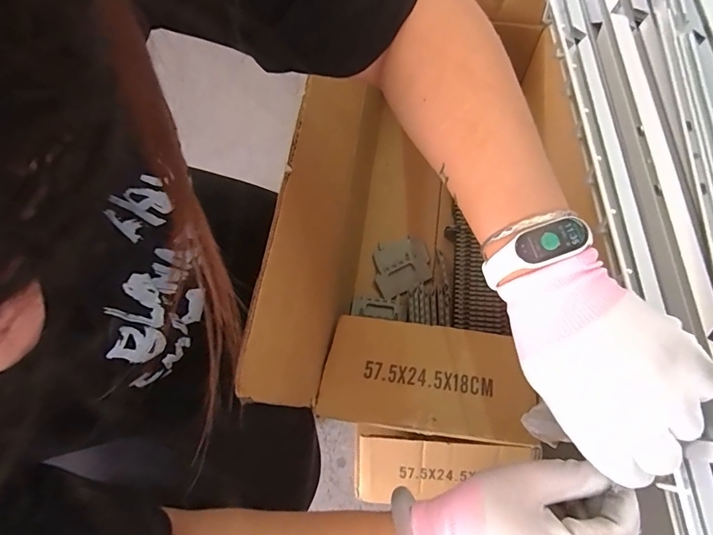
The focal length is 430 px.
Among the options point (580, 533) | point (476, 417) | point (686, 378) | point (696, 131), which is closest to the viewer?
point (686, 378)

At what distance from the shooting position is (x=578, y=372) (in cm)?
23.6

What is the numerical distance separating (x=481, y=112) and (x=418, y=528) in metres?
0.274

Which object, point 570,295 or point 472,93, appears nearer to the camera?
point 570,295

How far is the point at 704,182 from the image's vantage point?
0.913 ft

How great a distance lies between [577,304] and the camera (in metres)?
0.241

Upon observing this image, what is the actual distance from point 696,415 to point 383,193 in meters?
0.599

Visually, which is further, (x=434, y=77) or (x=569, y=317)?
(x=434, y=77)

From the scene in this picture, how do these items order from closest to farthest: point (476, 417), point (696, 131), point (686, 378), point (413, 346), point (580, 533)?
point (686, 378), point (580, 533), point (696, 131), point (476, 417), point (413, 346)

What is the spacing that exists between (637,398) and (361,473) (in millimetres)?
394

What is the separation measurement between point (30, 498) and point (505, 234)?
0.311 m

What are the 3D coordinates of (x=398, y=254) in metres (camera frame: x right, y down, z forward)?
(0.070, -0.021, 0.687)

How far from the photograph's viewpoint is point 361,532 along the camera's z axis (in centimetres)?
30.0

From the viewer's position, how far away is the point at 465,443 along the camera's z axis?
524 millimetres

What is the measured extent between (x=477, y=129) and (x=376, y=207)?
493mm

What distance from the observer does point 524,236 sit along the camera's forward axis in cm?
25.2

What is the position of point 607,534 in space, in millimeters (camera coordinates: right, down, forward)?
(144, 153, 234)

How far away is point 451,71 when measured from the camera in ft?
0.897

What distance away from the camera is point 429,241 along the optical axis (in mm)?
712

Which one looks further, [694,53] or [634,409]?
[694,53]

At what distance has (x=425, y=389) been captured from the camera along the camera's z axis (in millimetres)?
473

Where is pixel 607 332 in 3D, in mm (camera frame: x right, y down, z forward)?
(142, 36, 230)

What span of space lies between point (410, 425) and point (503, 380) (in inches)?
4.56
